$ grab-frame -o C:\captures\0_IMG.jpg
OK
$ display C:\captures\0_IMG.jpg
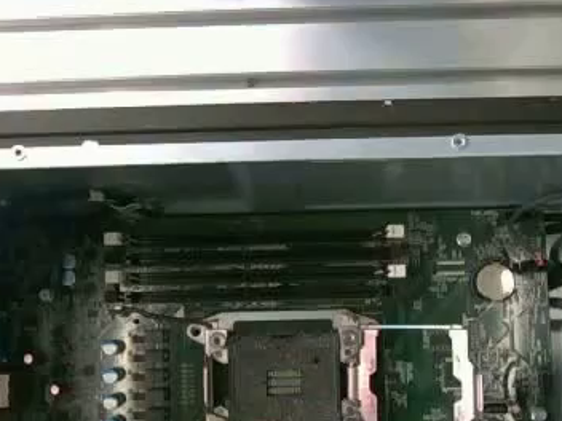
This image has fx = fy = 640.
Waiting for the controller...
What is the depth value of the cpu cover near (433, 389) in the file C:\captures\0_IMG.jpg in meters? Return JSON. {"estimate_m": 0.330}
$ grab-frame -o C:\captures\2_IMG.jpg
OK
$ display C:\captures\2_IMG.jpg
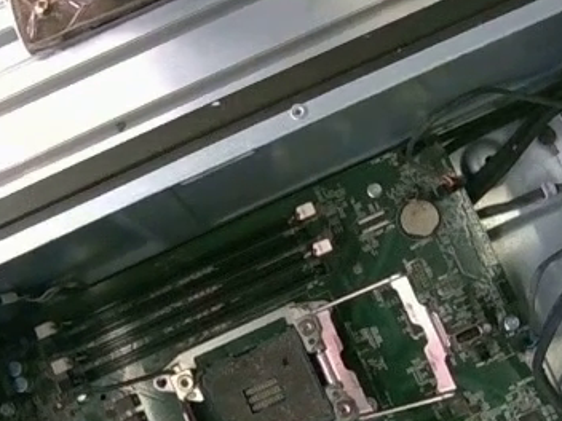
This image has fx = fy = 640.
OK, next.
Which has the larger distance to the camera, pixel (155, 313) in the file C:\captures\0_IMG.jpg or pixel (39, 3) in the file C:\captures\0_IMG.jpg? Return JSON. {"estimate": "pixel (39, 3) in the file C:\\captures\\0_IMG.jpg"}
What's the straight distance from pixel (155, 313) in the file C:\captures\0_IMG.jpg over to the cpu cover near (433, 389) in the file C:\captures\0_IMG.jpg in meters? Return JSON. {"estimate_m": 0.154}
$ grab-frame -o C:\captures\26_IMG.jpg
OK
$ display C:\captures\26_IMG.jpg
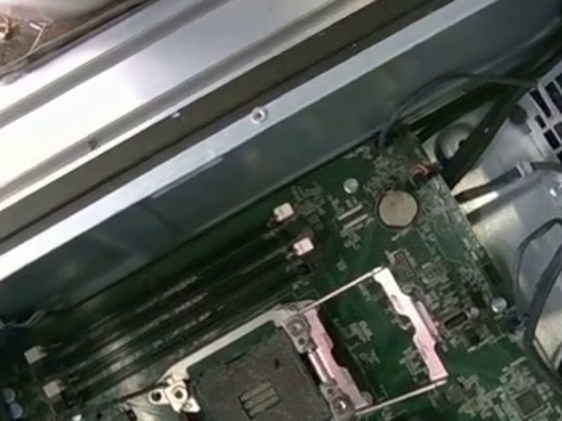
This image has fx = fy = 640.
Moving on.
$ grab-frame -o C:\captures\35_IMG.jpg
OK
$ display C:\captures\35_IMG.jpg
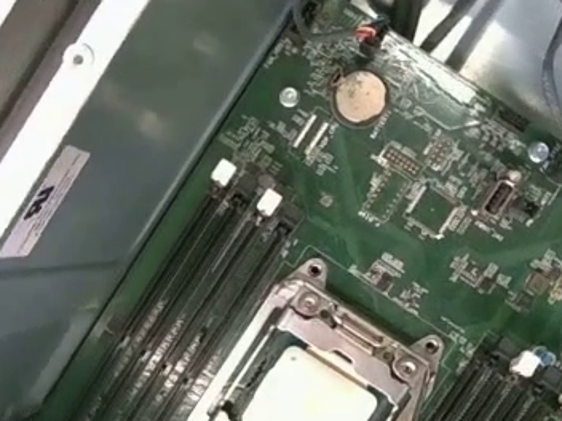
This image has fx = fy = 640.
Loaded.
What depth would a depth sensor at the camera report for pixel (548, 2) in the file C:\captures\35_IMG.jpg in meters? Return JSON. {"estimate_m": 0.270}
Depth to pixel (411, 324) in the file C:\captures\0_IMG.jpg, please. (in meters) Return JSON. {"estimate_m": 0.336}
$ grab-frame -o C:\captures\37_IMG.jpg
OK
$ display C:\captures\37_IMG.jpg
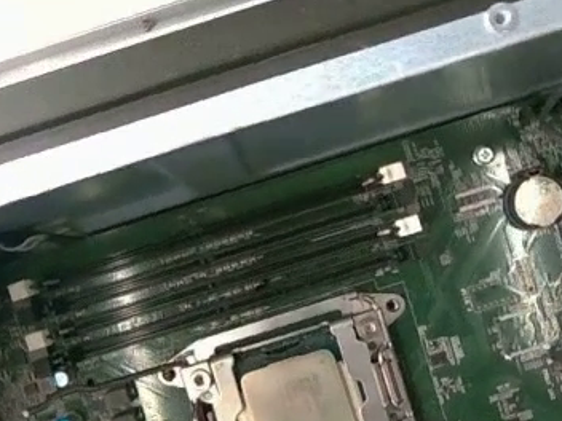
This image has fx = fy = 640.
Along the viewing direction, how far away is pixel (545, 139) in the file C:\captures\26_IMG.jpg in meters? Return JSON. {"estimate_m": 0.353}
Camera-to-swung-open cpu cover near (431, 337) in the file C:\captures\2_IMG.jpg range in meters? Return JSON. {"estimate_m": 0.327}
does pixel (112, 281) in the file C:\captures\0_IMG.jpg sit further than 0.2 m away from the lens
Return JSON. {"estimate": true}
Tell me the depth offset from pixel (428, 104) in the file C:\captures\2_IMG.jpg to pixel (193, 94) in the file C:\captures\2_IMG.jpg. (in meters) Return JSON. {"estimate_m": 0.082}
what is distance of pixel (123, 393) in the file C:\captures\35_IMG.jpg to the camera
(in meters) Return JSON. {"estimate_m": 0.251}
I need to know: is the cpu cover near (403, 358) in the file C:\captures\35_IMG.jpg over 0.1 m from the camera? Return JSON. {"estimate": true}
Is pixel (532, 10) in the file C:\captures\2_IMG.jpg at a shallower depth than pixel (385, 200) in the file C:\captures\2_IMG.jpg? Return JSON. {"estimate": true}
